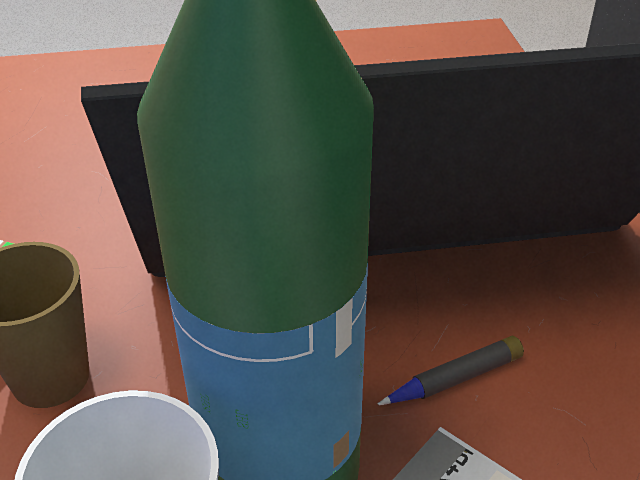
<question>which of the spot at (x=217, y=16) and the marker @ (x=458, y=370) does the camera see from farther away</question>
<answer>The marker @ (x=458, y=370), by depth.</answer>
<question>How far into the scene is the cup @ (x=46, y=338), counting from the camera in inches?</question>
<answer>Roughly 17.5 inches from the viewpoint.</answer>
<question>Is distance camera to the spot at (x=27, y=37) smaller than 200 inches?</question>
<answer>Yes.</answer>
